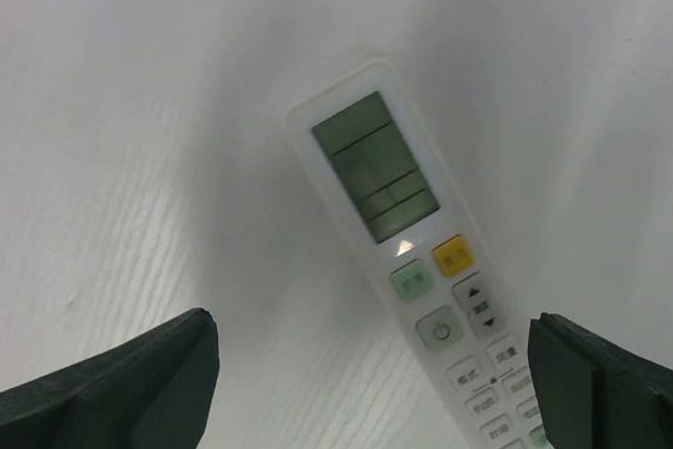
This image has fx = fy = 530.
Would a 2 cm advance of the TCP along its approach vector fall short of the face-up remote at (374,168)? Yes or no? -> Yes
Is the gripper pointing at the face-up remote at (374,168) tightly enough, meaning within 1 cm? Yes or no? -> No
